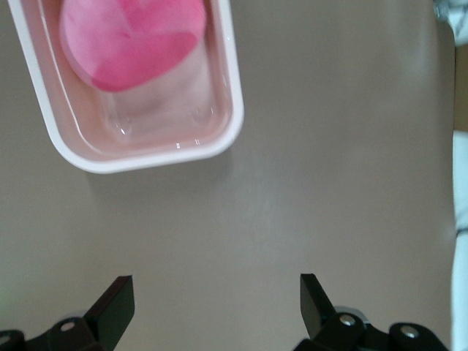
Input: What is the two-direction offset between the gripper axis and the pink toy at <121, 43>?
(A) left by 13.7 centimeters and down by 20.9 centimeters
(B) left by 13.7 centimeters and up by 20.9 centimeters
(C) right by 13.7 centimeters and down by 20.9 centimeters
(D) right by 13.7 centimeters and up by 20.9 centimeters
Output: B
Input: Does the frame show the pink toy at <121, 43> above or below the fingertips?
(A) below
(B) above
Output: B
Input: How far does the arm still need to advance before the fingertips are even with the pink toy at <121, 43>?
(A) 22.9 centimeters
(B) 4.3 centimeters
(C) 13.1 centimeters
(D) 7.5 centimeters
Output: A
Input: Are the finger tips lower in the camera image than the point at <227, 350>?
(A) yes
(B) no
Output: B
